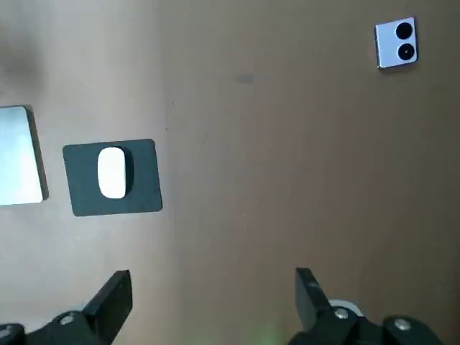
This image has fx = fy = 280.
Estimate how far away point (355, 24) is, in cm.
56.0
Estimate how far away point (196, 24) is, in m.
0.566
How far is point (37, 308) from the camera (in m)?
0.667
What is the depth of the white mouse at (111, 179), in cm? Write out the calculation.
Actual span ~ 11.1 cm
Endpoints: (111, 147), (111, 198)
Apparent span = 198 - 147 = 51 px
Distance = focal length * actual span / apparent span = 280 * 11.1 / 51 = 60.9 cm
